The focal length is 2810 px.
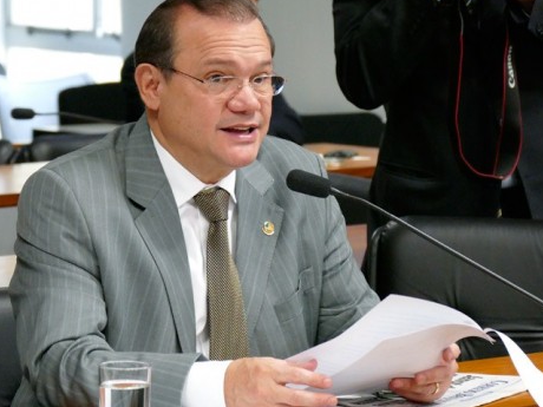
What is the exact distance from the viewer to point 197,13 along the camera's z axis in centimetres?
489

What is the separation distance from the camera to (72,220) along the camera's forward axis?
4587mm

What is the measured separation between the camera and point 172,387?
4.08 meters

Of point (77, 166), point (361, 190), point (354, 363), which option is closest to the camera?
point (354, 363)

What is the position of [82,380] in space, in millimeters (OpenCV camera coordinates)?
(-278, 260, 4118)

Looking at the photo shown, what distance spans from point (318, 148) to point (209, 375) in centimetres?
942

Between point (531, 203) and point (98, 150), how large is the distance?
1.59m

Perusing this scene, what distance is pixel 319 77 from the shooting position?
1721 cm

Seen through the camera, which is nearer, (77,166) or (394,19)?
(77,166)

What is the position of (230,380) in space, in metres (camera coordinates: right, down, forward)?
(-0.06, 0.25, 4.02)

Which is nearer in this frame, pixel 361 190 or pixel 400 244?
pixel 400 244

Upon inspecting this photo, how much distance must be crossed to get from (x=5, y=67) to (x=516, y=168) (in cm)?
1596

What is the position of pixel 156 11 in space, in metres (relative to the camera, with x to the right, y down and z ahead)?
(-0.20, -0.34, 4.99)

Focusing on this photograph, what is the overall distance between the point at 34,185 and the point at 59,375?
1.79 feet

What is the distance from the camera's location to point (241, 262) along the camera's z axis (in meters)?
4.85

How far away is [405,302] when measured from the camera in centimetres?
401

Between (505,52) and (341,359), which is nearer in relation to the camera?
(341,359)

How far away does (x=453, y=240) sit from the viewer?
5484 mm

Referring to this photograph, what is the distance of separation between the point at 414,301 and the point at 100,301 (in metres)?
0.70

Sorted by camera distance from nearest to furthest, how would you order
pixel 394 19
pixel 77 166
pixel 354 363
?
pixel 354 363, pixel 77 166, pixel 394 19

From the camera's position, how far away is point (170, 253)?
4725 millimetres

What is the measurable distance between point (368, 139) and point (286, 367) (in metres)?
12.8

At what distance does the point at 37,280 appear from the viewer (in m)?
4.48
